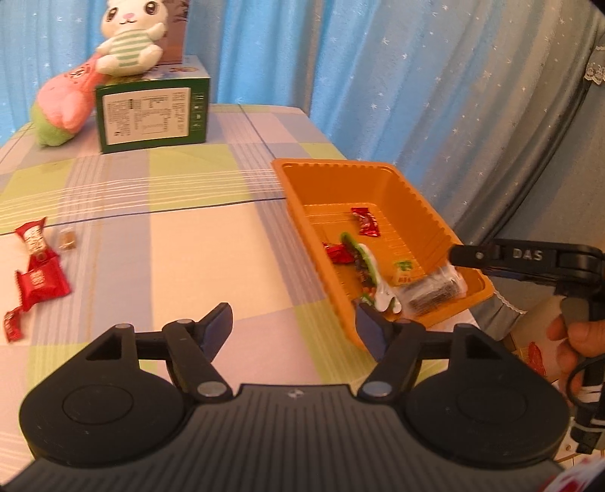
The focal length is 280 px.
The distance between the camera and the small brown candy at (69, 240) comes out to 27 centimeters.
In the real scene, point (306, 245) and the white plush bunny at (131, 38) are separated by 44 centimeters, point to point.
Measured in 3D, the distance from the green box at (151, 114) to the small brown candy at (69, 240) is 25 centimeters.
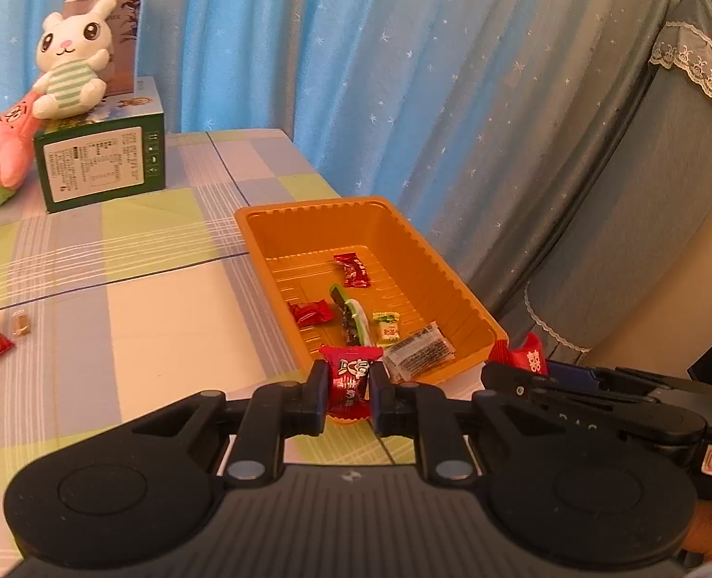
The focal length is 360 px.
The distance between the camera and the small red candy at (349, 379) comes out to 14 centimeters.
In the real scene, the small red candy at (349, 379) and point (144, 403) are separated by 24 centimeters, point to point.
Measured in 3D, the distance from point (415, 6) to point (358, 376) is 82 centimeters.
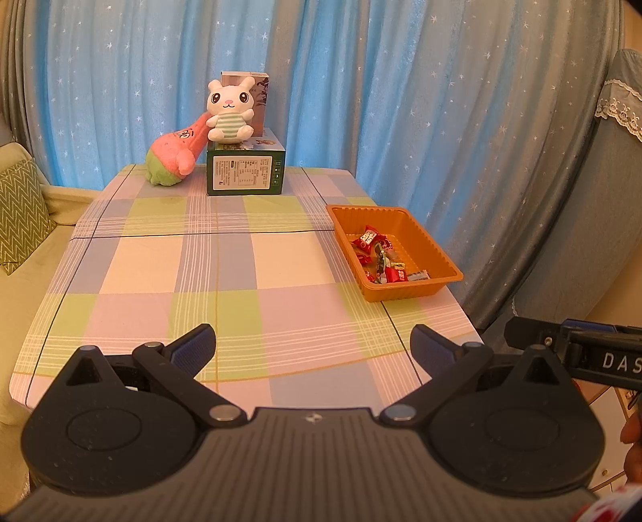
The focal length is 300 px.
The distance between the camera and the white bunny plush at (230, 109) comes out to 67 centimeters.
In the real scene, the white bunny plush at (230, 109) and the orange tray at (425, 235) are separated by 56 centimeters, point to point.
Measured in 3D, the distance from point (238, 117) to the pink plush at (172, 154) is 21 centimeters.
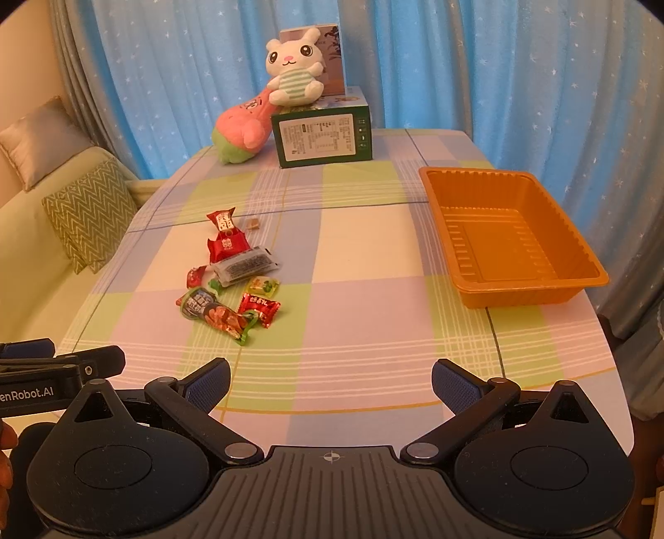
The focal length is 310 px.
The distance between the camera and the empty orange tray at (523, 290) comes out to 28 centimeters.
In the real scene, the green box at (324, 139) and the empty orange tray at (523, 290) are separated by 50 centimeters, point to point.
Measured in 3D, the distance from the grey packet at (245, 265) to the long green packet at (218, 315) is 8 centimeters.
